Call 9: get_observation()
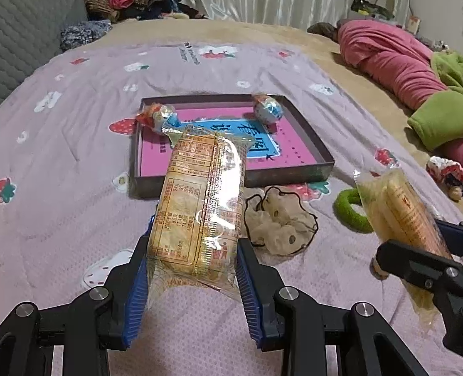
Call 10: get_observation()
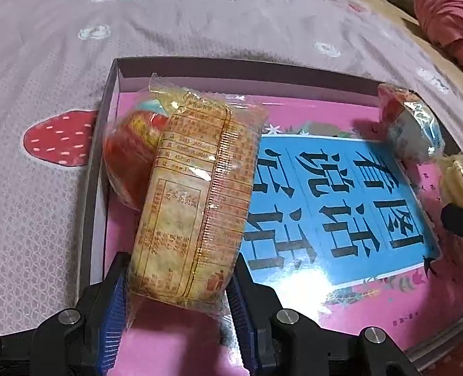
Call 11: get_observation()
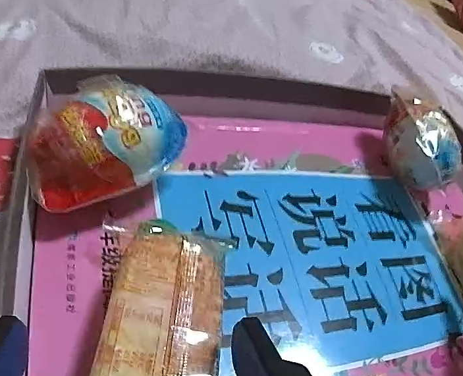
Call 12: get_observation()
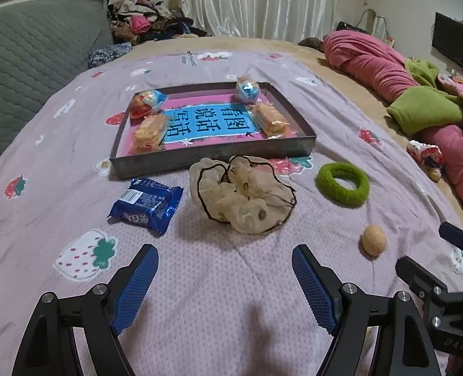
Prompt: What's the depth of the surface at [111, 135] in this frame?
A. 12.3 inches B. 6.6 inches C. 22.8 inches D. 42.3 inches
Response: A

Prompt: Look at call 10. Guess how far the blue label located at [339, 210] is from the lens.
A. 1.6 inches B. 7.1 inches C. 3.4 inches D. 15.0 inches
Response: B

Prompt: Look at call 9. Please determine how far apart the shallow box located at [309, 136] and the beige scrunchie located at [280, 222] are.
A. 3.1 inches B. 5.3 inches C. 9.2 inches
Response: C

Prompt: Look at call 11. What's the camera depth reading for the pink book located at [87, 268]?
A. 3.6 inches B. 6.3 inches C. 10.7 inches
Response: B

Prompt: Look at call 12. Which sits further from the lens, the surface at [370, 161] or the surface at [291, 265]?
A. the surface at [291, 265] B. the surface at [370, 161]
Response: B

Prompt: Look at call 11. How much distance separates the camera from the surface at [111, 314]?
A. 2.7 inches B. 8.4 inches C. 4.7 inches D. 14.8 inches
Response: C

